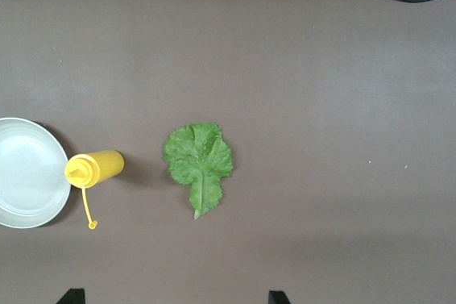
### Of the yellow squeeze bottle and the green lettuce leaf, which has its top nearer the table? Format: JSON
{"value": "green lettuce leaf"}

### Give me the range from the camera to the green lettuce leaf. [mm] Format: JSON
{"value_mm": 543}

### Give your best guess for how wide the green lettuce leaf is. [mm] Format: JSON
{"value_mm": 108}

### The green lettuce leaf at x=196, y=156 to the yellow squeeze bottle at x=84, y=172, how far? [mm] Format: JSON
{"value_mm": 199}

